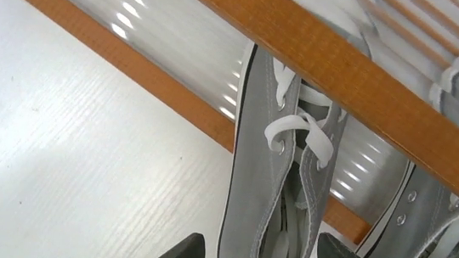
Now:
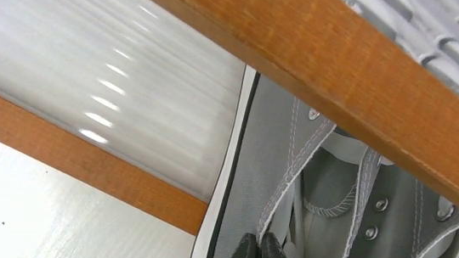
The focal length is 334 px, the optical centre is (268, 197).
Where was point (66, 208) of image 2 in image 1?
[200, 157]
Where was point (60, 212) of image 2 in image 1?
[197, 159]
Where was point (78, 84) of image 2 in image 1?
[216, 73]
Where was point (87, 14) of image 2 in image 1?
hidden
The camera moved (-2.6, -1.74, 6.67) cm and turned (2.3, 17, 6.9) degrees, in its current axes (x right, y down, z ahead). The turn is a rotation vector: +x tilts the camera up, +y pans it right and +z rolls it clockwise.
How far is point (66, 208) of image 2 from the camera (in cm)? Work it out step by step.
Match in image 1: (200, 157)
Lens distortion: small
With the camera's turn undone = (200, 157) rotated by (-2.3, -17, -6.9) degrees = (83, 183)
Shift in y = 183 - 208 = -25 px
Pixels from centre = 183 - 197 = -14 px
Depth = (focal length * move down - pixels from centre * move ahead) / shift = (334 * (-1.74) - (-14) * 6.67) / (-25) = (-581.16 - (-93.38)) / (-25) = -487.78 / (-25) = 19.5 cm
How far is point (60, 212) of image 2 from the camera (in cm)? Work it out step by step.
Match in image 1: (197, 159)
Lens distortion: small
With the camera's turn undone = (197, 159) rotated by (-2.3, -17, -6.9) degrees = (80, 185)
Shift in y = 185 - 212 = -27 px
Pixels from centre = 185 - 197 = -12 px
Depth = (focal length * move down - pixels from centre * move ahead) / shift = (334 * (-1.74) - (-12) * 6.67) / (-27) = (-581.16 - (-80.04)) / (-27) = -501.12 / (-27) = 18.6 cm
